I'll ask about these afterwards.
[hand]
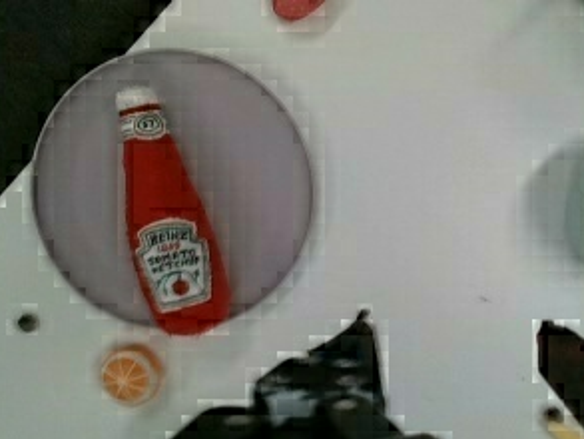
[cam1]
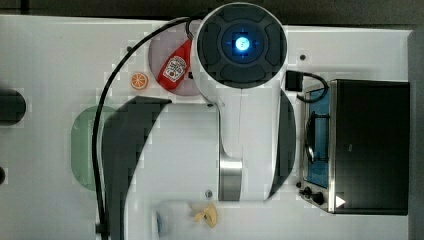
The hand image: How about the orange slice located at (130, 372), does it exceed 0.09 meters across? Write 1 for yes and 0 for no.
0
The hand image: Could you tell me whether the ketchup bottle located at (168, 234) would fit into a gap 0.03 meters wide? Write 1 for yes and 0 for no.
0
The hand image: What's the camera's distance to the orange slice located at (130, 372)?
0.555 meters
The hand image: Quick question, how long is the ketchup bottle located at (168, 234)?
0.222 meters
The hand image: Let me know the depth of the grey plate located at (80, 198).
0.553 meters
